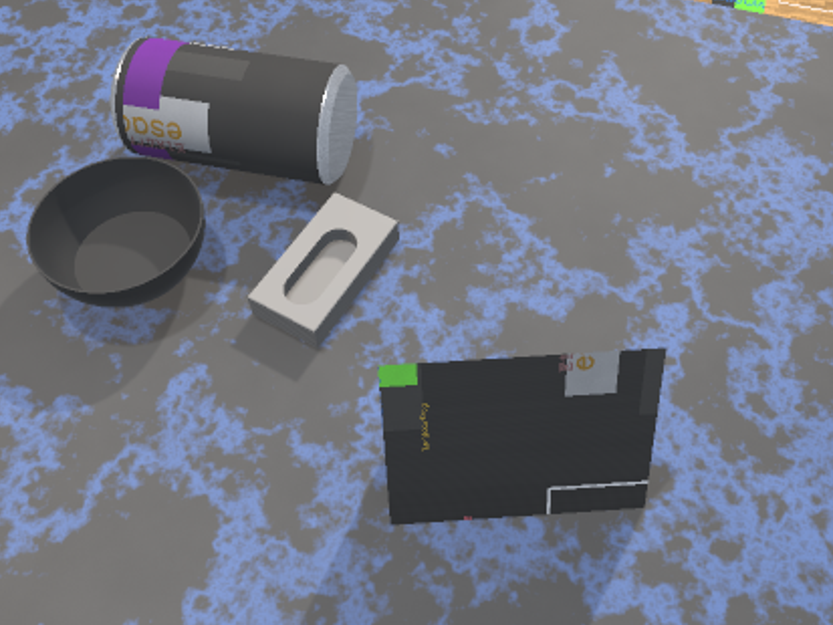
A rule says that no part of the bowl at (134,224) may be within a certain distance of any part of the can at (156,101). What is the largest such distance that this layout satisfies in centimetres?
1.3cm.
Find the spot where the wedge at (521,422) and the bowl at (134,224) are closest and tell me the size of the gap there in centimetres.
13.1cm.
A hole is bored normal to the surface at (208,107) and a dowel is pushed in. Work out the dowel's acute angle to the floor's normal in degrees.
44°.
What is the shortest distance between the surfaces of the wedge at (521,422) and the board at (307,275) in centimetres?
6.5cm.
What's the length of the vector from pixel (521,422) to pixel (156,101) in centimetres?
25.7cm.
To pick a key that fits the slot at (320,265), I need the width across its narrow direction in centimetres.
2.0cm.
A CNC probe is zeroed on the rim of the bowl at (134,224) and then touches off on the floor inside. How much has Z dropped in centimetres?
3.1cm.
